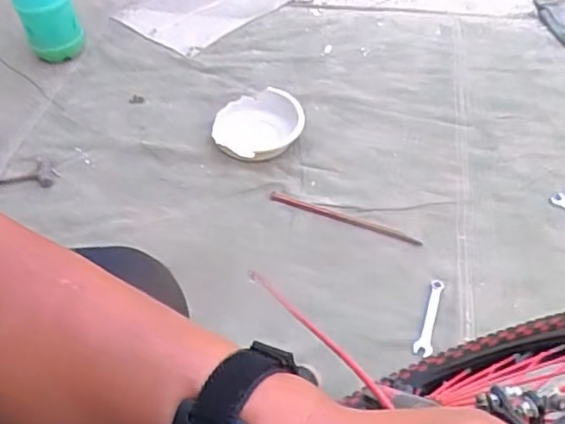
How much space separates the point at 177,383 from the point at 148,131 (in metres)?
1.03

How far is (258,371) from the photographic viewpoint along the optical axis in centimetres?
27.5

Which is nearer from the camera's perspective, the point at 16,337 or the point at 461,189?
the point at 16,337

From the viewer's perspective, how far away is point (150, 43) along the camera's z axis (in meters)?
1.46

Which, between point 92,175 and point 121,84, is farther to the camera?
point 121,84

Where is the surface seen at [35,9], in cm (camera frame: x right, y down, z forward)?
(-52.7, -43.3, 129.8)

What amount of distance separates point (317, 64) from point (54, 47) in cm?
58.4

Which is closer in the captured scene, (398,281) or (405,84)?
(398,281)

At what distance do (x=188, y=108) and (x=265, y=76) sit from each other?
0.20 m

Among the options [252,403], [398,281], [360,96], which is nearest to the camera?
[252,403]

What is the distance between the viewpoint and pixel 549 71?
48.49 inches

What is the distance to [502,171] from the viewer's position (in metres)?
1.10

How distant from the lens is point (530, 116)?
1164mm

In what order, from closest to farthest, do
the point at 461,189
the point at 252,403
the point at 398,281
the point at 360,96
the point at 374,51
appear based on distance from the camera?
the point at 252,403 < the point at 398,281 < the point at 461,189 < the point at 360,96 < the point at 374,51

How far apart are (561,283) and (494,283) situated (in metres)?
0.10

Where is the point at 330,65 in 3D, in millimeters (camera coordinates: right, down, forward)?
(106, -323, 1347)

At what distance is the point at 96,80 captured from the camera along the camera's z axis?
1.37m

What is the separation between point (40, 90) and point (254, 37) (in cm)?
50.4

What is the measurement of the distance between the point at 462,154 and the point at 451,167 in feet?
0.11

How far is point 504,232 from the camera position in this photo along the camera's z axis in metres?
1.02

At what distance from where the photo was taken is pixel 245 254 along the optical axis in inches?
40.51

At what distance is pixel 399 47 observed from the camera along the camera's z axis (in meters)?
1.39

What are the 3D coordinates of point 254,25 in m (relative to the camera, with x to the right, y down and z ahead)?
(-0.067, -0.446, 1.457)
